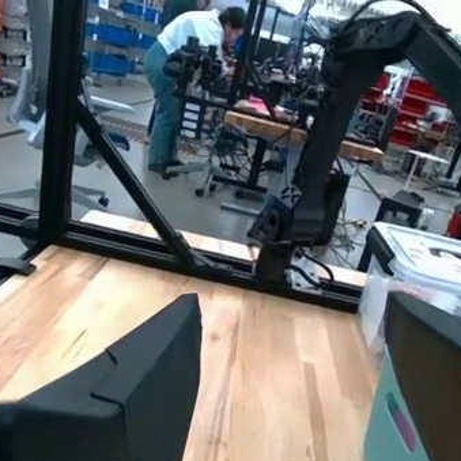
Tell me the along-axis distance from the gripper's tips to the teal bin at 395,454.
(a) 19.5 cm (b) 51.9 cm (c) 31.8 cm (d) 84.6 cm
a

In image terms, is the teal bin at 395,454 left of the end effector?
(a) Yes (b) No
b

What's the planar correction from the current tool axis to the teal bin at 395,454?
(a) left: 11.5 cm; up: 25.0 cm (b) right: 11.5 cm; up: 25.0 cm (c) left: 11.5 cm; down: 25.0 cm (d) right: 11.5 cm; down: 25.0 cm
d

